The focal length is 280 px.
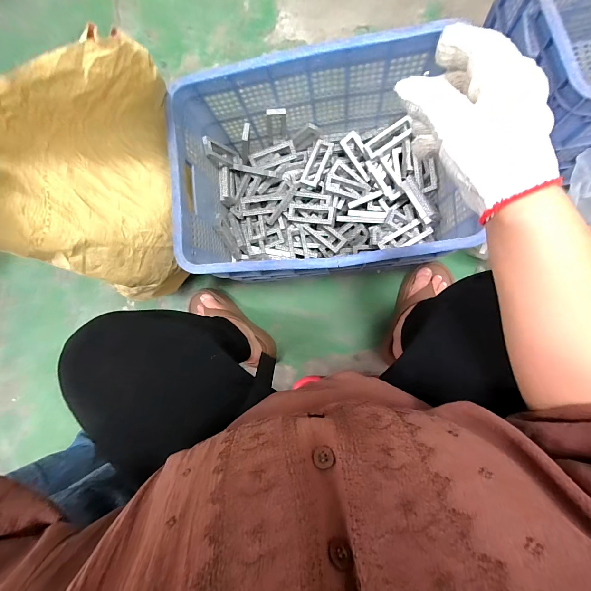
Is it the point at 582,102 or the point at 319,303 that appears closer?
the point at 582,102

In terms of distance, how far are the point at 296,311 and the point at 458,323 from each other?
461 millimetres

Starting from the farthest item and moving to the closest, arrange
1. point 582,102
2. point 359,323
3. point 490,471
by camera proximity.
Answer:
1. point 359,323
2. point 582,102
3. point 490,471

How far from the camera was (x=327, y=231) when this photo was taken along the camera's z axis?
2.242 ft

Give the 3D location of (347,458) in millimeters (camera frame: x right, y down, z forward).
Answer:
(31, 98, 171)

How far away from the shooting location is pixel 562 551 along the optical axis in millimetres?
125

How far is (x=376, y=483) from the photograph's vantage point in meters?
0.16

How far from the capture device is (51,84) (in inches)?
11.84

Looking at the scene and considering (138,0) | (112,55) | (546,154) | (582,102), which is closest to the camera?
(546,154)

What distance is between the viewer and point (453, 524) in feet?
0.46

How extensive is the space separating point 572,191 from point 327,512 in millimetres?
531

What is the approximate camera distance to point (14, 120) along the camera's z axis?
0.30 m

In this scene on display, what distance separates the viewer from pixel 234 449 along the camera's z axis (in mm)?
196

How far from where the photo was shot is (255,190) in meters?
0.69

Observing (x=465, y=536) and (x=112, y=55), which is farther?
(x=112, y=55)

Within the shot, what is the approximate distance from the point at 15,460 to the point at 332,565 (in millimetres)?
1235

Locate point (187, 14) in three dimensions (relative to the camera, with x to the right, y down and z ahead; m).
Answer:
(-0.310, -0.807, 0.815)

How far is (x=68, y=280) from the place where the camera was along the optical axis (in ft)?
2.94

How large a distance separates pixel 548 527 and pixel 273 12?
1092 millimetres

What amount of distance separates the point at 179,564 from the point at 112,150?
0.54 m

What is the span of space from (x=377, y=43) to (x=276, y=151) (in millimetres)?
299

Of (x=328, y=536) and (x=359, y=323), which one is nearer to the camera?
(x=328, y=536)

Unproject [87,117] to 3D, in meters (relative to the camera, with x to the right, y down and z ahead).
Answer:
(-0.284, -0.243, 0.388)
